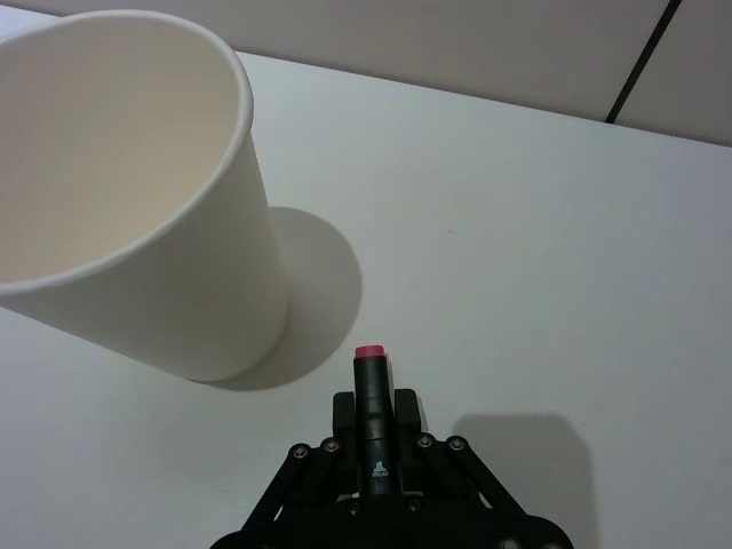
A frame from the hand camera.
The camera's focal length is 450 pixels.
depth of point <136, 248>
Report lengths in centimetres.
8.9
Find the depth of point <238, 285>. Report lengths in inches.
5.3
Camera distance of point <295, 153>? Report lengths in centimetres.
24.9
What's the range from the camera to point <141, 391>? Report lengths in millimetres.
198
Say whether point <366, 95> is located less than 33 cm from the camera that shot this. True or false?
True.
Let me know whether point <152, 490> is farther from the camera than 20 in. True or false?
False.
